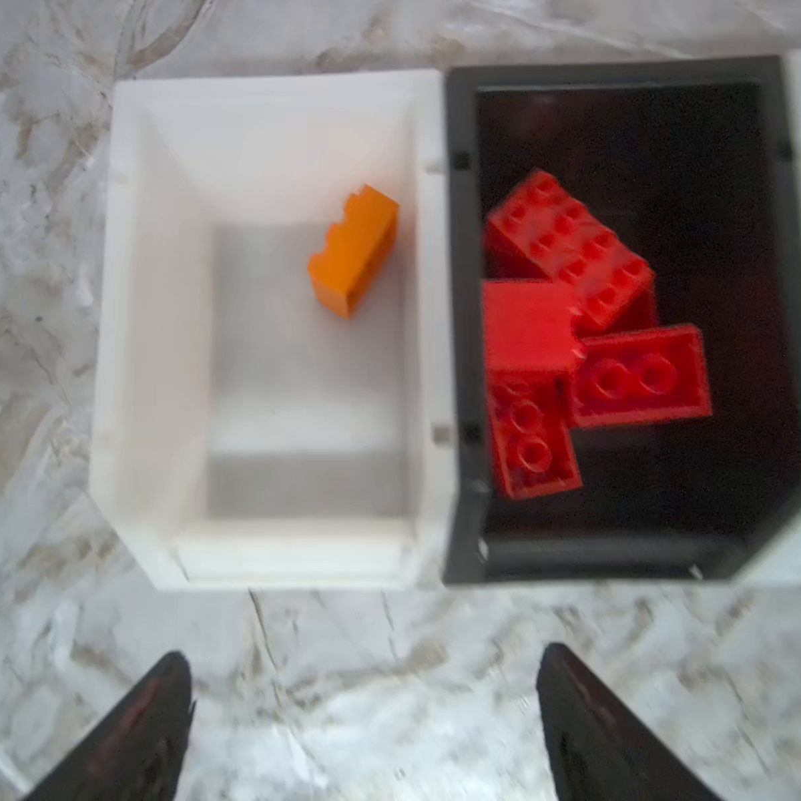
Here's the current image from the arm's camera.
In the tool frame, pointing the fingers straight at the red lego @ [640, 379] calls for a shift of 4.4 inches to the right and 0.8 inches up.
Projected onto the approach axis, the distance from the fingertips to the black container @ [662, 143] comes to 5.8 inches.
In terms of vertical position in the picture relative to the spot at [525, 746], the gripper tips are further up.
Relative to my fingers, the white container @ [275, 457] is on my left.
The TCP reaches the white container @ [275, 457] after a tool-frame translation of 1.6 inches to the left, 1.1 inches down and 5.2 inches forward.
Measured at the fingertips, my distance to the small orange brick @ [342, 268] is 6.2 inches.
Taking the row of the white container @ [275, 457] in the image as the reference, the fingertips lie below it.
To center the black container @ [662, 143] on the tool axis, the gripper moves 4.9 inches to the right and 4.0 inches up.
